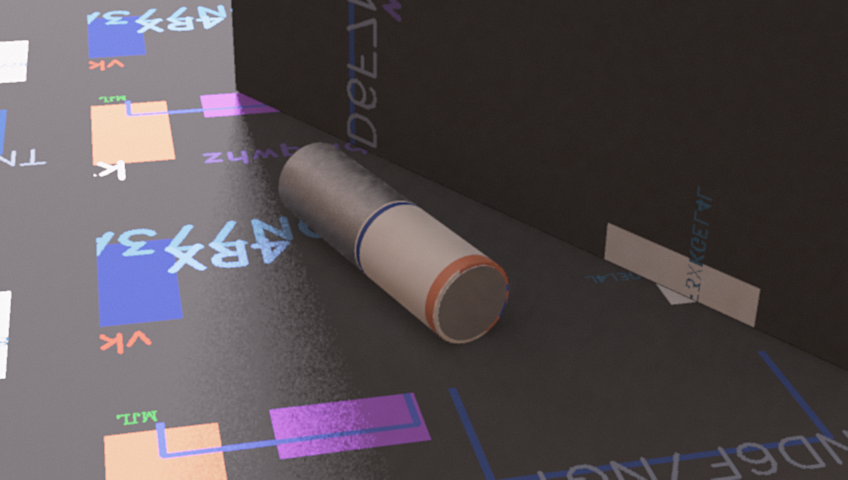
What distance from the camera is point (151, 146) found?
0.351 m

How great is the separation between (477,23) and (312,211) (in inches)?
2.22

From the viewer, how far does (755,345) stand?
0.898 feet

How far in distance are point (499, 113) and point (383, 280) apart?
0.055 metres

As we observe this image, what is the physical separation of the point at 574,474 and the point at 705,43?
8.8 cm

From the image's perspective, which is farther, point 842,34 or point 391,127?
point 391,127

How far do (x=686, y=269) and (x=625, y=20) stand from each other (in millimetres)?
54

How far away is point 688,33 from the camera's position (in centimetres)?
26.5

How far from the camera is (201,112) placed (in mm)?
371

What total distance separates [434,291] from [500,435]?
33 mm

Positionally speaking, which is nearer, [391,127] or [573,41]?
[573,41]

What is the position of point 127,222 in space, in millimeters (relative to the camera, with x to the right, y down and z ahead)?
(-69, -4, 315)

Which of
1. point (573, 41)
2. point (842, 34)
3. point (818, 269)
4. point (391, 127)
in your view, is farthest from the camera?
point (391, 127)

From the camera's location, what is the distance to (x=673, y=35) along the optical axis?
268 mm

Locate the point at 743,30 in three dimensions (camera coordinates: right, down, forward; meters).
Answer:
(0.060, -0.040, 0.256)

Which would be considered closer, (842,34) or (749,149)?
(842,34)

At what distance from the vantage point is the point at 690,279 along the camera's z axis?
0.939 ft

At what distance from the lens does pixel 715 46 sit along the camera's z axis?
0.859 ft

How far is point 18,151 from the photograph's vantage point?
1.139 feet

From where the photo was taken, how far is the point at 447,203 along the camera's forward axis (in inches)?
12.84

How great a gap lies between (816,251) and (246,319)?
0.114 meters

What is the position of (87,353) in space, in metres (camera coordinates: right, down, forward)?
(-0.066, 0.022, 0.267)

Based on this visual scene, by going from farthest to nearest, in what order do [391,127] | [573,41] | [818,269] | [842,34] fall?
[391,127]
[573,41]
[818,269]
[842,34]
